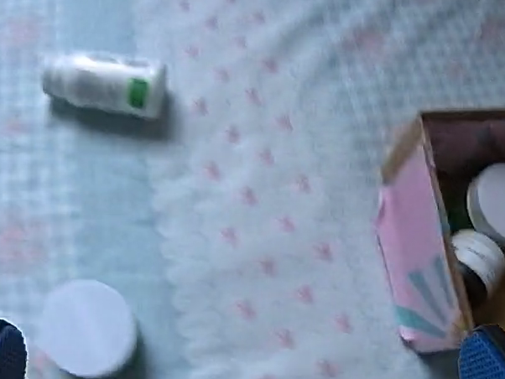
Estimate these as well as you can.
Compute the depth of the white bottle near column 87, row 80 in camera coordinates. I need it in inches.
17.2 inches

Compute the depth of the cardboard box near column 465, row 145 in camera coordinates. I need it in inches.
16.2 inches

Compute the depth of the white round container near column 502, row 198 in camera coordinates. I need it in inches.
15.9 inches

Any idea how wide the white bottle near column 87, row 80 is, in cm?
5.0 centimetres

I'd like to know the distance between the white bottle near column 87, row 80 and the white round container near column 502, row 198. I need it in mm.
378 millimetres

